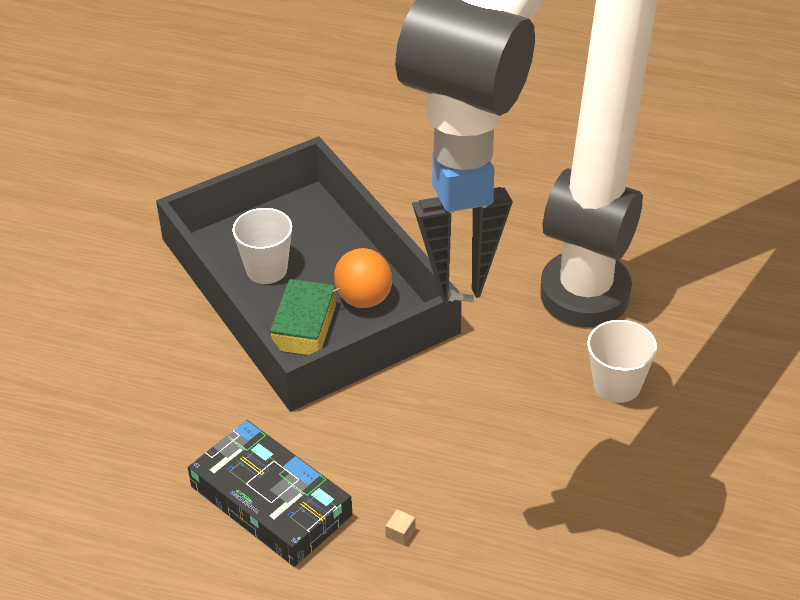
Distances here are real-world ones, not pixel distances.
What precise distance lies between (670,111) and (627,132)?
1.705 feet

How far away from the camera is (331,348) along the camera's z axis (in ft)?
6.575

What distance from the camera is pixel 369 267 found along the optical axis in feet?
6.891

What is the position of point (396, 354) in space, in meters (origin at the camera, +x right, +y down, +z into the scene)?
(-0.005, 0.071, 2.074)

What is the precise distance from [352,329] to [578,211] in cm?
34.6

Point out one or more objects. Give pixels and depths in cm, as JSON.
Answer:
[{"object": "sponge", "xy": [303, 316], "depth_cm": 209.1}]

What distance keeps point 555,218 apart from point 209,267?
46.3cm

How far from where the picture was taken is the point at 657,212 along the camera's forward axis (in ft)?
7.488

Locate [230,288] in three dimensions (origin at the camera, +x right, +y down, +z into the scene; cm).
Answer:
(-22.2, -1.5, 208.2)

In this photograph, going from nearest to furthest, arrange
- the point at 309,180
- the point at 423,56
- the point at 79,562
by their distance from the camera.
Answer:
the point at 423,56
the point at 79,562
the point at 309,180

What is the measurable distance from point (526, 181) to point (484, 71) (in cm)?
90.3

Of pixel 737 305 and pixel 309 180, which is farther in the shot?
pixel 309 180

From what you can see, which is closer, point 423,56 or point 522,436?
point 423,56

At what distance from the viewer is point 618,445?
1.983 m

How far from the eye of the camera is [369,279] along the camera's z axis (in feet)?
6.883

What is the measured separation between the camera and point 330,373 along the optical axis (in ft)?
6.642

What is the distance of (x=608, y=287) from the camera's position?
2120mm

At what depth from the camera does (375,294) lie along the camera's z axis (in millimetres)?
2108
